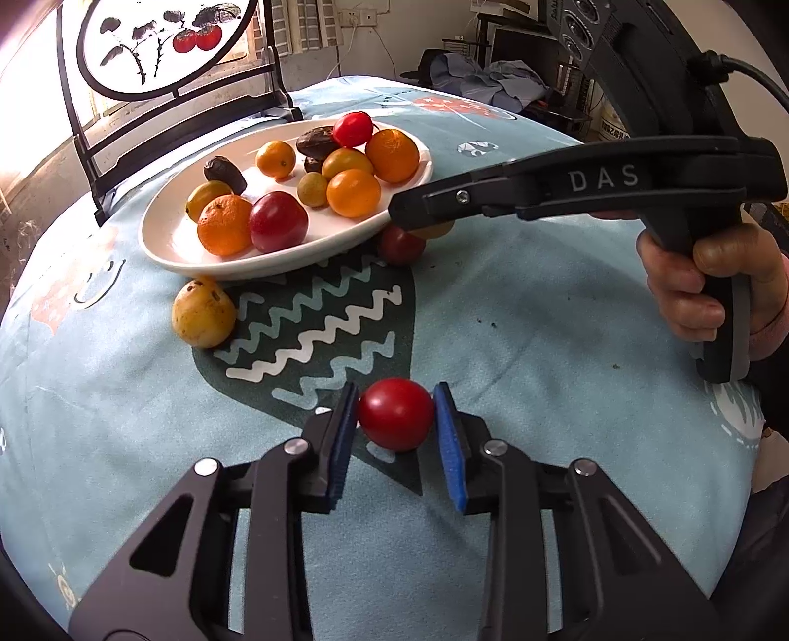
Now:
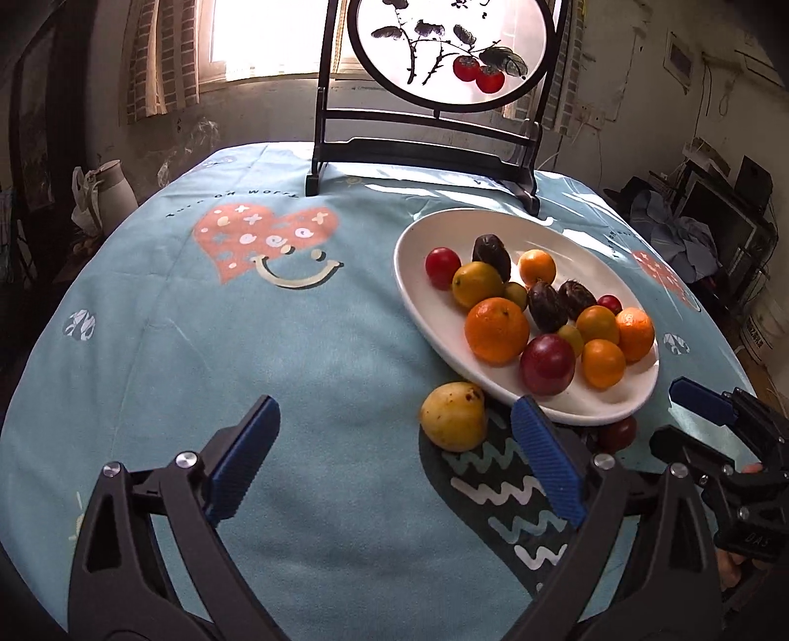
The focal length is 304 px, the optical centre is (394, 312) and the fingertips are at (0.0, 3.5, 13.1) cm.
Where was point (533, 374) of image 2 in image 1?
[259, 239]
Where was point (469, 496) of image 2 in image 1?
[246, 379]
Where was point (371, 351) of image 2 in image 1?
[147, 308]
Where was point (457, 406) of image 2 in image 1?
[183, 303]
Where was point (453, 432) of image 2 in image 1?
[189, 324]
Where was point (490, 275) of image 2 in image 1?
[215, 187]
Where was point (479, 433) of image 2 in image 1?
[213, 314]
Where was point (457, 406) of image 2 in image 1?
[183, 302]
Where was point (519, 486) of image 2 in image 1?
[296, 346]
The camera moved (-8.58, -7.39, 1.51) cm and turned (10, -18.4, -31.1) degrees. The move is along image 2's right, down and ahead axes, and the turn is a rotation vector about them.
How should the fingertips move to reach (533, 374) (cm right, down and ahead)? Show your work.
Same point in image 1: (259, 239)
Lens distortion: too large to triangulate
Depth: about 16.9 cm
Right of the camera: about 8.5 cm
Down from the camera: about 3.8 cm
Offset = (right, down, depth) - fingertips = (8.5, 3.8, 16.9) - (0.0, 3.5, 13.1) = (8.5, 0.3, 3.8) cm
Would the fingertips close on that exact spot? no
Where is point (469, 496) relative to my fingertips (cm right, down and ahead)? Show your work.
Same point in image 1: (246, 379)
Lens distortion: too large to triangulate
Depth: about 14.1 cm
Right of the camera: about 4.1 cm
Down from the camera: about 10.1 cm
Offset = (right, down, depth) - fingertips = (4.1, 10.1, 14.1) - (0.0, 3.5, 13.1) = (4.1, 6.6, 1.0) cm
Would the fingertips close on that exact spot? no
